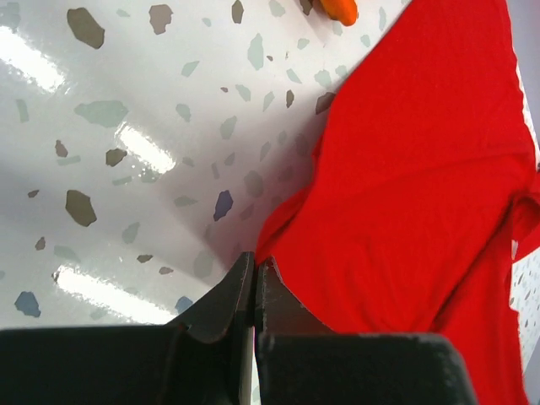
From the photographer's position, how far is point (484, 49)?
37.2cm

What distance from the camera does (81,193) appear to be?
0.17 meters

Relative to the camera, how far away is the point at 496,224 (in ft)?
1.48

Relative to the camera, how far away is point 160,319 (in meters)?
0.21

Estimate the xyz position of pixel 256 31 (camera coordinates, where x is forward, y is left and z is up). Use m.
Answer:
(0.216, 0.012, 0.115)

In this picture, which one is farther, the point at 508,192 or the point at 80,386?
the point at 508,192

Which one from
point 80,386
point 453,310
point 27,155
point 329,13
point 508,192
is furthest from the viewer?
point 508,192

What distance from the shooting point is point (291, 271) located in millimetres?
253

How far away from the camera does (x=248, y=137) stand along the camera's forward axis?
226 mm

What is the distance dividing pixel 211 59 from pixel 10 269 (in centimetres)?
15.8

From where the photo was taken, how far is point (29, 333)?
0.110ft

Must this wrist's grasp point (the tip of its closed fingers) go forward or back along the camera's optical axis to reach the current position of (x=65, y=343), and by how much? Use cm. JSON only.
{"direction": "back", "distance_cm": 11.6}

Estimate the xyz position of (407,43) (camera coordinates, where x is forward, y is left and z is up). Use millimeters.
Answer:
(299, -121, 148)

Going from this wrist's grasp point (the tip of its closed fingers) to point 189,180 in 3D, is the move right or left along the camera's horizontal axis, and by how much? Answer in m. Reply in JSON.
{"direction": "left", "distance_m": 0.046}

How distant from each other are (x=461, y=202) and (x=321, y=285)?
0.23m

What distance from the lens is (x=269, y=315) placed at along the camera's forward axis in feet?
0.26

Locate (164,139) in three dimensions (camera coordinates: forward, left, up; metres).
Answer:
(0.194, 0.065, 0.039)

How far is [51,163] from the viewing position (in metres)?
0.16

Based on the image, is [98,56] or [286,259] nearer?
[98,56]

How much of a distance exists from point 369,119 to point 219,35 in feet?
0.48

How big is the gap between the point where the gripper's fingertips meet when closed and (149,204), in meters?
0.09

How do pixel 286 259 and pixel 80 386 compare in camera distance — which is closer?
pixel 80 386

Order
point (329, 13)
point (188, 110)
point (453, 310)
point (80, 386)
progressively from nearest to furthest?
point (80, 386) → point (188, 110) → point (329, 13) → point (453, 310)

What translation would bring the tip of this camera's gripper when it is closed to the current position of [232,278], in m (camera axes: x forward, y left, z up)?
(-0.039, 0.006, 0.000)

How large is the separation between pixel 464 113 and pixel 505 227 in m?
0.20

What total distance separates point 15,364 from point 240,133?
0.20m

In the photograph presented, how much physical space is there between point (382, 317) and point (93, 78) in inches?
12.49
